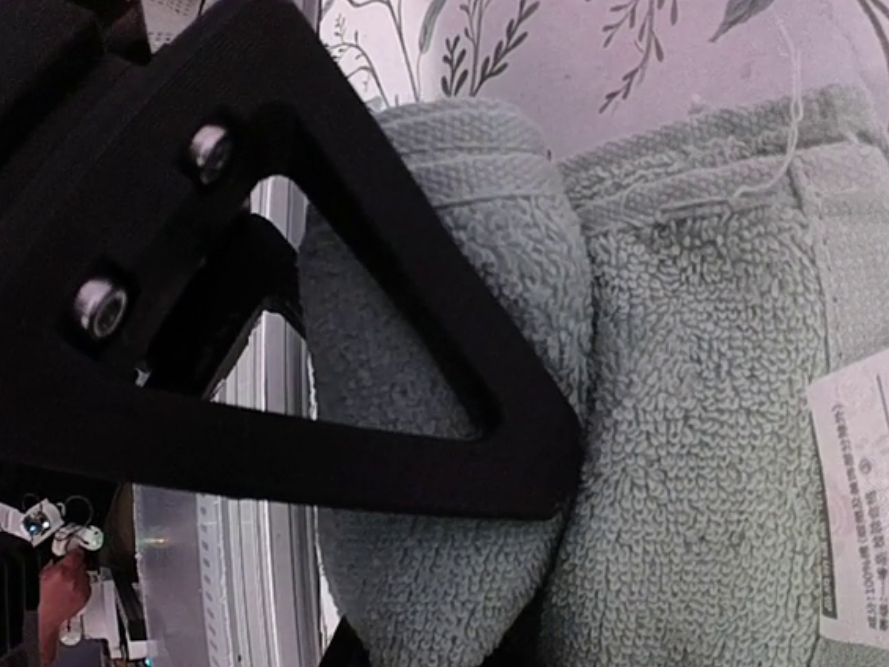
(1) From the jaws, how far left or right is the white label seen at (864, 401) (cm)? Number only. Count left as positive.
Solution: -6
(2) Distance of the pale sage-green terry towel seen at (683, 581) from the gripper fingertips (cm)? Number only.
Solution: 5
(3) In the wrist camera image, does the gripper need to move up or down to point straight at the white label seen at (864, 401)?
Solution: up
